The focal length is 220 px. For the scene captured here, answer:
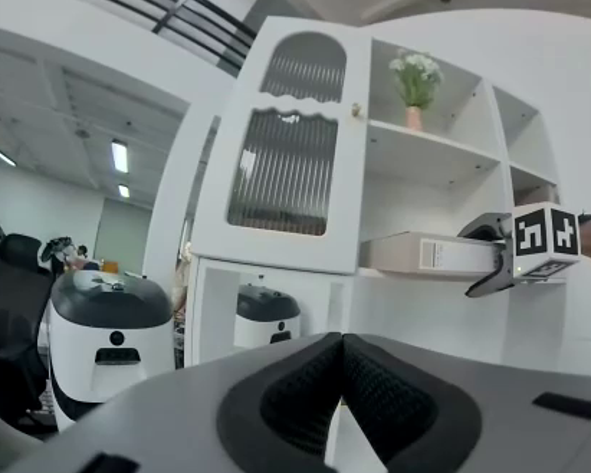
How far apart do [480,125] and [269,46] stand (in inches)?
25.40

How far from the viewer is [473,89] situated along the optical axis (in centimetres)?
47.3

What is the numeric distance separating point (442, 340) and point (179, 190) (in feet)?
5.871

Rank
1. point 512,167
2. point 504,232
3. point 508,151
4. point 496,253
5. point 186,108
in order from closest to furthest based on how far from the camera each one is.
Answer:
point 504,232, point 496,253, point 512,167, point 508,151, point 186,108

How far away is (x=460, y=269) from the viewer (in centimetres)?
26.0

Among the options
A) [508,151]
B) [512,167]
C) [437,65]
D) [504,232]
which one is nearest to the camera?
[504,232]

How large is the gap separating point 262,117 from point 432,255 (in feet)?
1.329

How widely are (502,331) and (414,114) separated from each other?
89.6 cm

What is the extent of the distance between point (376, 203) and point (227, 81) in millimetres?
1904

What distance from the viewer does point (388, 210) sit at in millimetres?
619

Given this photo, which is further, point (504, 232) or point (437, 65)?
point (437, 65)

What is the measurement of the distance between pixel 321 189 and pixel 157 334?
33.33 inches

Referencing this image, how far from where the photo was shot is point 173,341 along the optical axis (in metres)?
0.839

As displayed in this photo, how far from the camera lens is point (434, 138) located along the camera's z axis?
0.402 m

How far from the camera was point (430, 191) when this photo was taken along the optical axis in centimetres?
61.8

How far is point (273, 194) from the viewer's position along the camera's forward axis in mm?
394

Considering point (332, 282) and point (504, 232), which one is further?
point (332, 282)

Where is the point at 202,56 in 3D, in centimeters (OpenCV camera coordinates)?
(-97.2, -168.8, 169.1)

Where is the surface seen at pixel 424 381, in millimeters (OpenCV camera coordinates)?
(41, 50, 57)

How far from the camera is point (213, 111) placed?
1653 millimetres

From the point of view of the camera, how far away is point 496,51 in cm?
65.3

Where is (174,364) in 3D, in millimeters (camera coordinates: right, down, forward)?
(-530, 539, 829)

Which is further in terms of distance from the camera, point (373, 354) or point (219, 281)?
point (219, 281)
